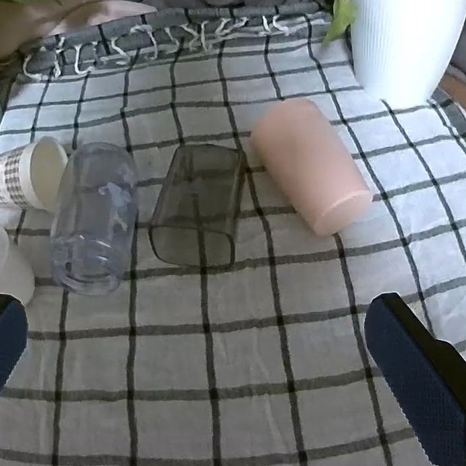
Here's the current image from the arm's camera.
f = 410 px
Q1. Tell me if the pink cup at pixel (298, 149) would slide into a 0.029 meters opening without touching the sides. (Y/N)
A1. N.

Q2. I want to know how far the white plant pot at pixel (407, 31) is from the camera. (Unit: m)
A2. About 0.353 meters.

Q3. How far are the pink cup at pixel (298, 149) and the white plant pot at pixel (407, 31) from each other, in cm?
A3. Around 17.7 centimeters.

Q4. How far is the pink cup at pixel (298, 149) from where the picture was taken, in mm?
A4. About 331 millimeters from the camera.

